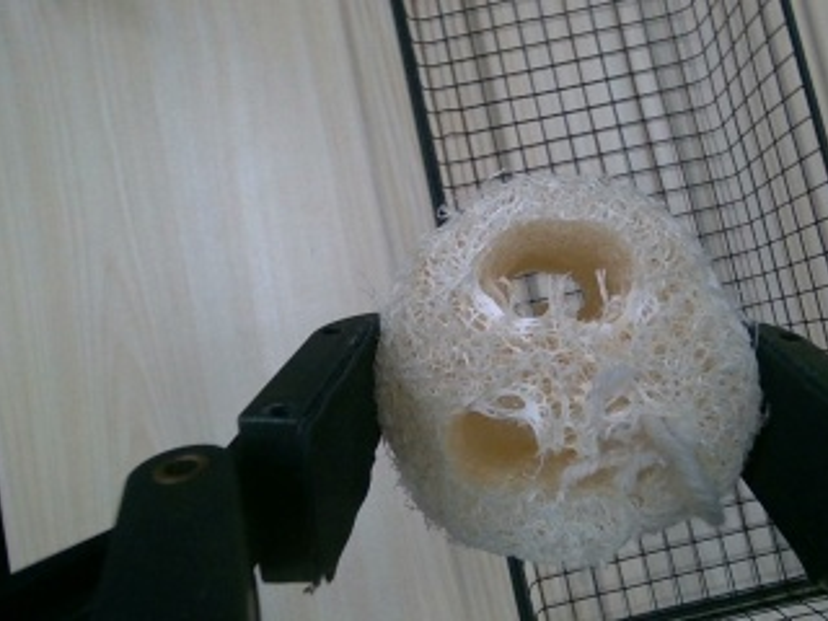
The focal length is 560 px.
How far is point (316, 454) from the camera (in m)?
0.069
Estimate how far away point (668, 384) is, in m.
0.079
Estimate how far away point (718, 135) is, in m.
0.286
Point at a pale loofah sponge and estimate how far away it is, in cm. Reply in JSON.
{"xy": [570, 417], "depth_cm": 7.8}
